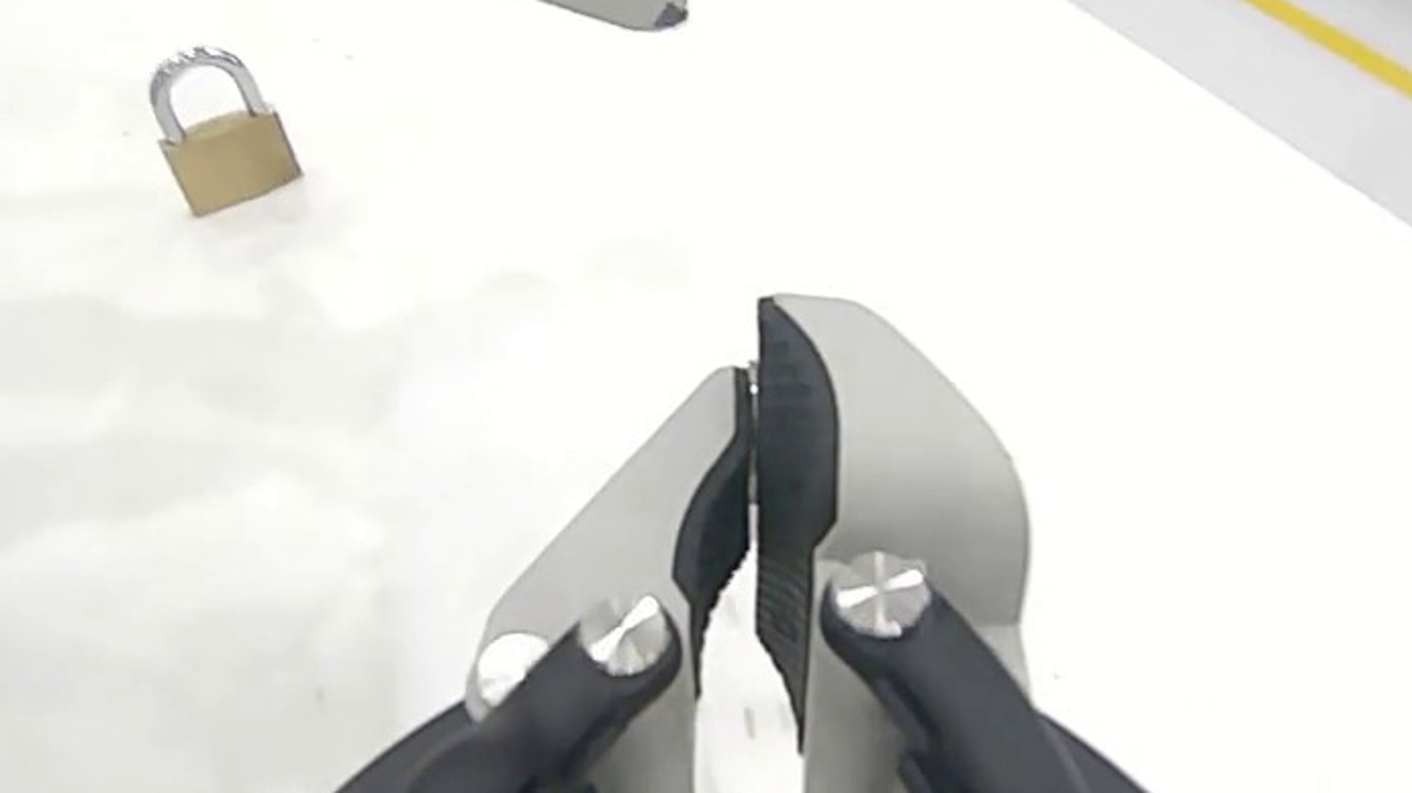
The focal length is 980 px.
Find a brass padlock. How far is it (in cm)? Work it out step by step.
Pixel: (236, 156)
Endpoints: (161, 149), (267, 105)
Size in the image = sqrt((267 - 161)**2 + (149 - 105)**2) = 115 px
Actual size ~ 4.3 cm
Distance = focal length * actual size / size in the image = 980 * 4.3 / 115 = 36.6 cm
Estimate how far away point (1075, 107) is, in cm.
44.2
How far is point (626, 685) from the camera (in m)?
0.079
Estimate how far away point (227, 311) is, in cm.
34.8
